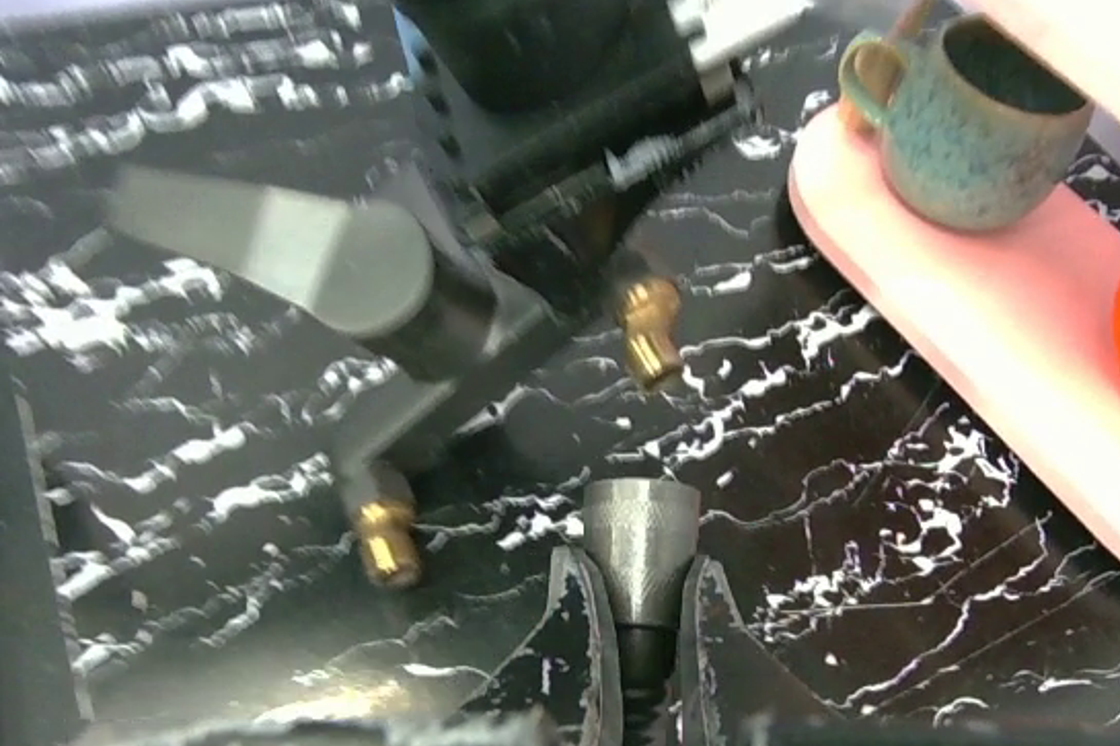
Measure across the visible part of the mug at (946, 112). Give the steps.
Real size ≈ 14.0 cm
Opposite edges: (853, 39), (1049, 192)
Apparent size = √((1049 − 853)² + (192 − 39)²) = 249 px
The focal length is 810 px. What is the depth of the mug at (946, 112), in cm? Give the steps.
Depth = focal length × real size / apparent size = 810 × 14.0 / 249 = 45.5 cm
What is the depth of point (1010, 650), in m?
0.384
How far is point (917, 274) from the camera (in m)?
0.460
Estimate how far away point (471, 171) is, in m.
0.227
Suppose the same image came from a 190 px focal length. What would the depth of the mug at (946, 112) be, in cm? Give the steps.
Depth = focal length × real size / apparent size = 190 × 14.0 / 249 = 10.7 cm
